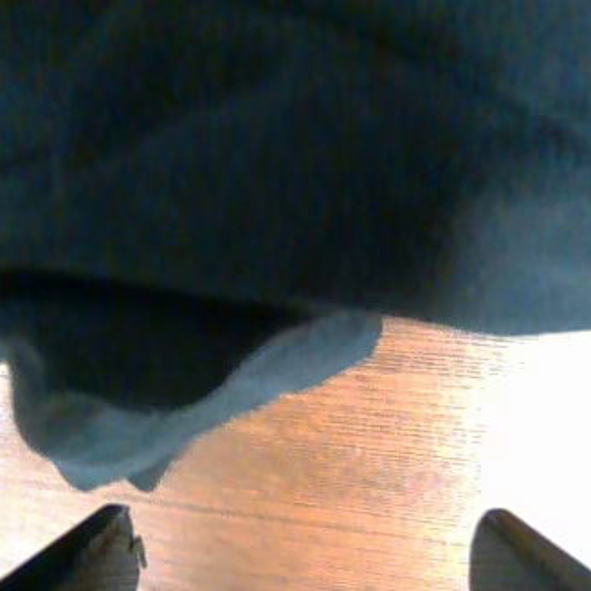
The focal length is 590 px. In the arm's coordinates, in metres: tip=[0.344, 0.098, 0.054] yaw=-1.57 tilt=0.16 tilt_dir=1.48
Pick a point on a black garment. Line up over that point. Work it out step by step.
Black garment: pixel (125, 191)
Where the gripper would land: (342, 364)
Error right in the picture ≈ -0.051 m
Error up in the picture ≈ 0.043 m
Picture right, in the arm's axes = (cos(yaw), sin(yaw)) = (cos(-1.57), sin(-1.57)) = (0.001, -1.000)
Picture up, in the arm's axes = (-sin(yaw), cos(yaw)) = (1.000, 0.001)
Move = error right × picture right + error up × picture up = -0.051 × (0.001, -1.000) + 0.043 × (1.000, 0.001) = (0.043, 0.051) m
Goal = tip + move = (0.344, 0.098) + (0.043, 0.051) = (0.387, 0.149) m
Distance to move = √(0.043² + 0.051²) = 0.067 m
Lined up to begin with (within 0.02 m)? 0.067 ≥ 0.02, so no
